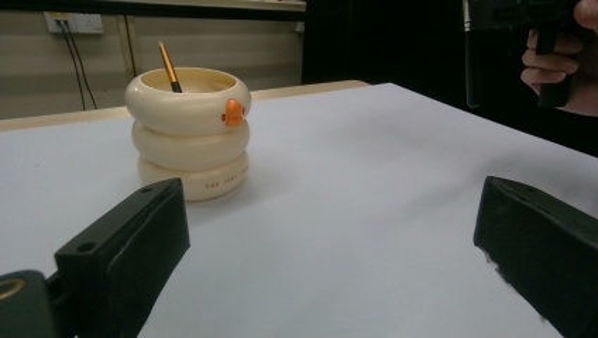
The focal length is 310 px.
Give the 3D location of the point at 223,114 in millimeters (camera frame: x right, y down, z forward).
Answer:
(-59, -43, 240)

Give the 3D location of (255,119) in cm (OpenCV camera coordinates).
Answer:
(-6.4, -7.4, 45.2)

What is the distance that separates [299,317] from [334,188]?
0.503 feet

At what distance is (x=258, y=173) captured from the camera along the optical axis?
1.079 ft

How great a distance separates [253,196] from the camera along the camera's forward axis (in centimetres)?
29.5

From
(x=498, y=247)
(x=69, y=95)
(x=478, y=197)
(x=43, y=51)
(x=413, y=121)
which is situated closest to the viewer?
(x=498, y=247)

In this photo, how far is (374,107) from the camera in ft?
1.823

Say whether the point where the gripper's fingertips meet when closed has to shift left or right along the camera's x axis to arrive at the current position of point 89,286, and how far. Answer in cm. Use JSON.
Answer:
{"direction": "left", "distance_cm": 4.8}

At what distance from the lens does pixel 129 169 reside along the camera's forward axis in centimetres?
30.8

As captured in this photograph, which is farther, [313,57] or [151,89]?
[313,57]

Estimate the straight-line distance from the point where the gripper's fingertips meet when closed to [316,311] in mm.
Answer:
120

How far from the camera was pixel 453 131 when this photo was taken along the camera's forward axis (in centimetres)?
49.8

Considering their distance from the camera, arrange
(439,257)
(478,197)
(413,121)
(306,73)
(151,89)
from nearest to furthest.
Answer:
(151,89)
(439,257)
(478,197)
(413,121)
(306,73)

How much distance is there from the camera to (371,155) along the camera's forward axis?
0.394 metres

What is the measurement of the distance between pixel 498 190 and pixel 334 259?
0.172m

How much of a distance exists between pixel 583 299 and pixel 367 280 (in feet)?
0.566

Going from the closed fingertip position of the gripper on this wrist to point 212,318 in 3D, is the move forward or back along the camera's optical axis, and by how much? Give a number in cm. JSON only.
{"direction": "forward", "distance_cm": 7.3}

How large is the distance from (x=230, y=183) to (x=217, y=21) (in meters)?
1.489

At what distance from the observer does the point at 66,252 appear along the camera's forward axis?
2.14 inches

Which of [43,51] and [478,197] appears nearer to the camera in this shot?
[478,197]

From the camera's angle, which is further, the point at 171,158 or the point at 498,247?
the point at 171,158

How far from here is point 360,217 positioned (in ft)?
0.934

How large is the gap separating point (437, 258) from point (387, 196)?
3.35 inches

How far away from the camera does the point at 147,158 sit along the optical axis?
256mm

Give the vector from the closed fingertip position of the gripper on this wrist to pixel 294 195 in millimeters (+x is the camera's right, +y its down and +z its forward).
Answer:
(-15, 18, 190)

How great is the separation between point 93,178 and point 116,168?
23 mm

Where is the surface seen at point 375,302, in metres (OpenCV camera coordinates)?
(0.052, 0.091, 0.209)
